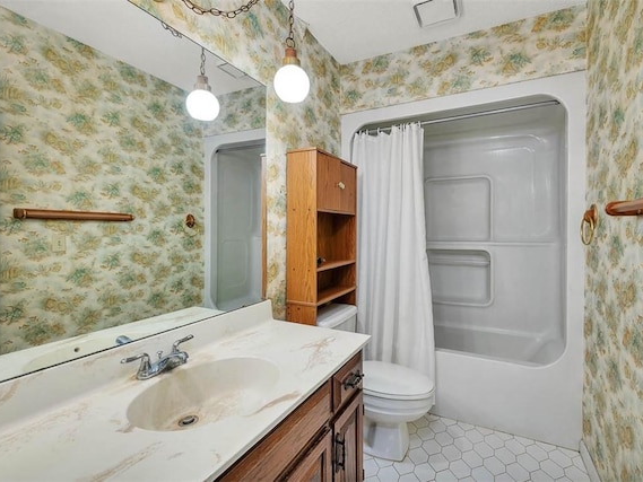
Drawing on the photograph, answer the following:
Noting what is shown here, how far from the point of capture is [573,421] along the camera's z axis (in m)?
1.60

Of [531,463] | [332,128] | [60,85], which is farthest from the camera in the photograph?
[332,128]

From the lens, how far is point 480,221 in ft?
8.16

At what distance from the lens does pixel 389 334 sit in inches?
79.8

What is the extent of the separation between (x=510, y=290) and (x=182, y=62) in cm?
259

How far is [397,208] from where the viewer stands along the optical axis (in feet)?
6.71

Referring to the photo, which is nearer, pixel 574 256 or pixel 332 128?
pixel 574 256

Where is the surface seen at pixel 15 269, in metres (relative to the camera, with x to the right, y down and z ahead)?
(-0.71, 0.07, 0.76)

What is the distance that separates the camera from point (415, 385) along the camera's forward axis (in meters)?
1.58

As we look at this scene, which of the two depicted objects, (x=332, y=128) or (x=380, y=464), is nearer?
(x=380, y=464)

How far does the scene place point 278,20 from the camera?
1646 mm

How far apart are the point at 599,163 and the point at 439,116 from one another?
1008mm

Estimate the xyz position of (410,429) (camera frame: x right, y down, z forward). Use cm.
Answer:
(54, 114, 184)

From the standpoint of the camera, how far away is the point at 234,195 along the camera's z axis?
1.39 m

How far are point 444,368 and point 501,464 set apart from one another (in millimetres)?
523

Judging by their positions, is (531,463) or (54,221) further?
(531,463)

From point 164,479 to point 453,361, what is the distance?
1760 millimetres

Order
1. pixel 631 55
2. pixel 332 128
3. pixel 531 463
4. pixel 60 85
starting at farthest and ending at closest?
pixel 332 128 → pixel 531 463 → pixel 631 55 → pixel 60 85

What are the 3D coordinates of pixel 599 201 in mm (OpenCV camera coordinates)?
(1259, -179, 1331)

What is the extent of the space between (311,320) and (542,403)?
1.38 m

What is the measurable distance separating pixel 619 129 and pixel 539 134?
52.6 inches

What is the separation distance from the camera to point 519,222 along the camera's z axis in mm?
2354

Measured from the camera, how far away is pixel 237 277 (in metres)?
1.41
